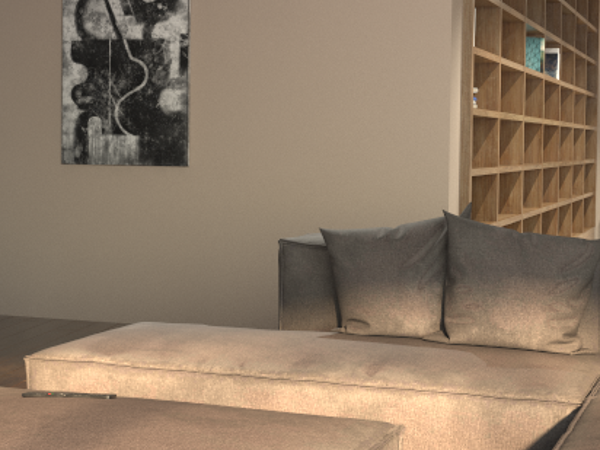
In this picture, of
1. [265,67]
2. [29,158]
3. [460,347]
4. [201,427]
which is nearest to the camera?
[201,427]

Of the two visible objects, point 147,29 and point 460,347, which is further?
point 147,29

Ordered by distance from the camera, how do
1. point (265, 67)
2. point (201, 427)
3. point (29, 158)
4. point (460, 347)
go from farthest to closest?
point (29, 158) > point (265, 67) > point (460, 347) > point (201, 427)

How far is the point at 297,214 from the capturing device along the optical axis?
21.6 feet

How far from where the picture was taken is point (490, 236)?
3700 mm

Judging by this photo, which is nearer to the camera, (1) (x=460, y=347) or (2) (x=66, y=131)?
(1) (x=460, y=347)

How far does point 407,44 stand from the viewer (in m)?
6.34

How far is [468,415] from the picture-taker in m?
3.19

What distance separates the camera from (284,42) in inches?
258

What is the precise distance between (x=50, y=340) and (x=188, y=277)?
850 millimetres

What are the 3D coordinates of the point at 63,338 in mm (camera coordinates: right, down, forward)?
(-1179, 564, 6375)

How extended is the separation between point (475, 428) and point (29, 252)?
4.39 metres

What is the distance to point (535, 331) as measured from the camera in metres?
3.60

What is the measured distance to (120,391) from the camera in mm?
3503

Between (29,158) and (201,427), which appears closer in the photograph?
(201,427)

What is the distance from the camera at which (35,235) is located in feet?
23.2

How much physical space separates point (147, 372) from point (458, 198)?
332 centimetres

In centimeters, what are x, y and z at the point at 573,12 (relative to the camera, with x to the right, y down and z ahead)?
(229, -178, 1072)

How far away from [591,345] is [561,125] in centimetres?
657

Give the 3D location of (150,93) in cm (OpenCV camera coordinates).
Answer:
(-79, -70, 678)

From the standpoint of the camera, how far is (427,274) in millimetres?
3774

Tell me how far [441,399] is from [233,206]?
11.8ft

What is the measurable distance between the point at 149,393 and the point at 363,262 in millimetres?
778
